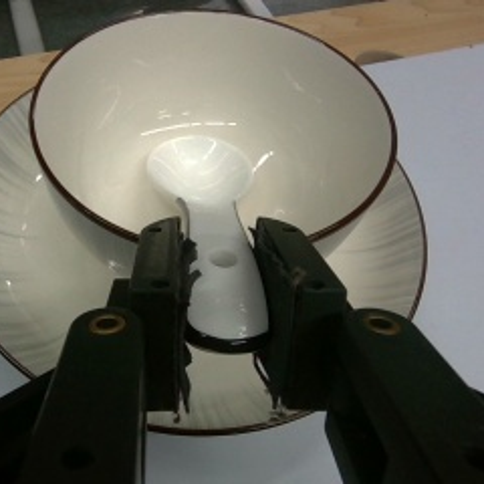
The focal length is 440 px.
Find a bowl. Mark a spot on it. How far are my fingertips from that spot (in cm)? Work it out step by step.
Where the fingertips would meet: at (214, 271), depth ≈ 11.4 cm
Bowl: at (222, 75), depth ≈ 17.6 cm
Forward = object depth − fingertip depth = 17.6 − 11.4 = 6.2 cm
Right of the fingertips ≈ 0.9 cm
Down from the fingertips ≈ -7.5 cm
Total distance = √(forward² + right² + down²) = √(6.2² + 0.9² + (-7.5)²) = 9.8 cm
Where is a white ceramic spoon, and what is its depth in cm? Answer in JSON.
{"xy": [200, 168], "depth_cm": 17.5}
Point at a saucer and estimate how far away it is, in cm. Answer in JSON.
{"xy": [33, 269], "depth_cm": 16.7}
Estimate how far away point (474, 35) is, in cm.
34.8
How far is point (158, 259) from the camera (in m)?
0.086
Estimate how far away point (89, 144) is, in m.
0.161
